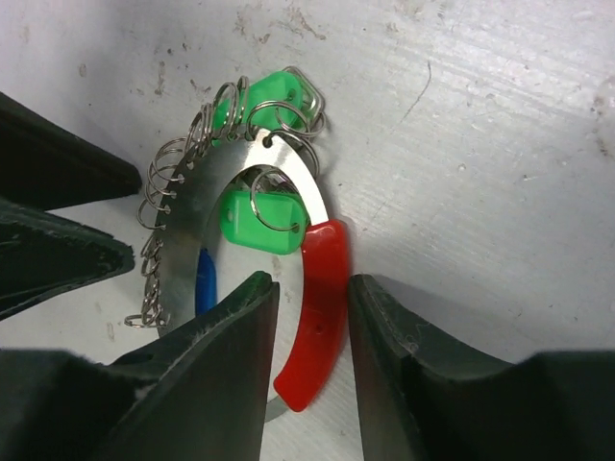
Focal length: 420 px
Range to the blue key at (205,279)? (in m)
0.189 metres from the camera.
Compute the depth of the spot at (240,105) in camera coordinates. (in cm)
It's about 16.5 centimetres away.
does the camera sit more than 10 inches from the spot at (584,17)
no
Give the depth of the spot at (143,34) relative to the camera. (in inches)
Roughly 7.6 inches from the viewpoint.
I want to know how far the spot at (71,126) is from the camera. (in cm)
Estimated at 23.4 centimetres.
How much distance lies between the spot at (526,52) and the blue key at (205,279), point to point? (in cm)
Around 14.9 centimetres, point to point.
